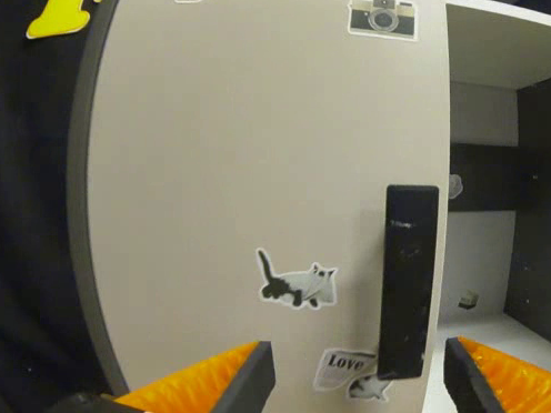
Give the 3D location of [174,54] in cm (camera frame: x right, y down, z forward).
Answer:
(-7.4, -11.4, 21.8)

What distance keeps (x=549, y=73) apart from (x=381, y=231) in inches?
15.33

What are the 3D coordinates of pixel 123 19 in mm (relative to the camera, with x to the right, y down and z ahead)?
(-125, -152, 218)

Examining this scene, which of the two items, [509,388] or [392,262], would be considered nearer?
[509,388]

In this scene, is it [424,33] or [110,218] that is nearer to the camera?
[424,33]

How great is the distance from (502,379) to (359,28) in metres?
0.237

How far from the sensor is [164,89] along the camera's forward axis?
0.222 m

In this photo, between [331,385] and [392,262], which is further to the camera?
[331,385]

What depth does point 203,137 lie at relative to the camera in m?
0.223

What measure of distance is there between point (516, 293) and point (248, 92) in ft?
1.799

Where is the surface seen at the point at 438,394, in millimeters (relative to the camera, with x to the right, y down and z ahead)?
(169, 253, 325)

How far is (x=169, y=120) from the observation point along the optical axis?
224mm

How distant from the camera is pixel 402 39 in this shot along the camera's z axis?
20.2 centimetres

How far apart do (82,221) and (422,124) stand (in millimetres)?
252

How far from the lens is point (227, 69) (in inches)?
8.52

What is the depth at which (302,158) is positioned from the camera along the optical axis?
0.719ft

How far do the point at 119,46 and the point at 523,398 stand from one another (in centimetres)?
31.4

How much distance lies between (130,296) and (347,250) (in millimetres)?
164

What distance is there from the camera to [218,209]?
0.229 m

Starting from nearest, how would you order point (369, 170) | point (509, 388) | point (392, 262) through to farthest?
point (509, 388), point (392, 262), point (369, 170)

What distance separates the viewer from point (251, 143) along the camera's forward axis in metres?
0.221

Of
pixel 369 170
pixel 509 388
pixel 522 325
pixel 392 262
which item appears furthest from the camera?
pixel 522 325

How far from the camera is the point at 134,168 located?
0.754 ft
